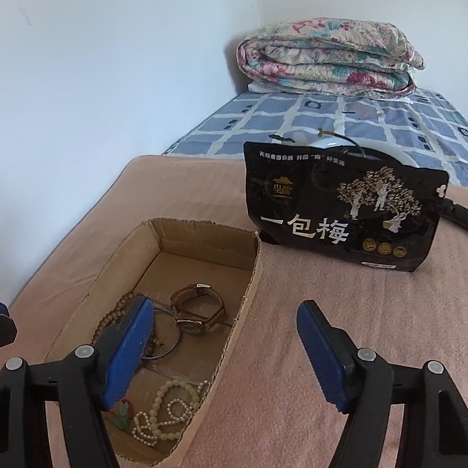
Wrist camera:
In a smallest-to-largest lineup, would putting the black snack bag at [371, 212] before the brown-strap watch be a mistake? Answer in JSON. Answer: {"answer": "yes"}
Is the black snack bag at [371, 212] lost if only the left half of the frame is kept? Answer in JSON. Answer: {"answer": "yes"}
If the black snack bag at [371, 212] rested centered on top of the brown-strap watch, would it hide the brown-strap watch from a camera looking straight down? Answer in JSON. Answer: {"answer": "yes"}
